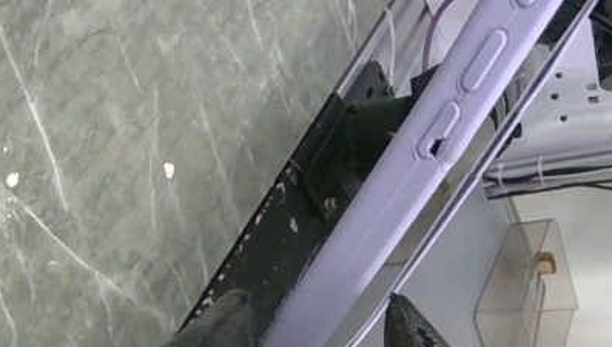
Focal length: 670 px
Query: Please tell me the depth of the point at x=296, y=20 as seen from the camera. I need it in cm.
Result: Maybe 58.2 centimetres.
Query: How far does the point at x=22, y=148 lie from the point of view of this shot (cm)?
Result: 34.7 centimetres from the camera.
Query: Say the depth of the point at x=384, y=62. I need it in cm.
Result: I'd say 70.9 centimetres.
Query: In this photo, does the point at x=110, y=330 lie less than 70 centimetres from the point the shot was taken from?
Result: yes
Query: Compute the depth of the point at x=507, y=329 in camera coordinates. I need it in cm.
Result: 85.1 centimetres.
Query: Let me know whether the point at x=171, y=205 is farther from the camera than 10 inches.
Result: yes
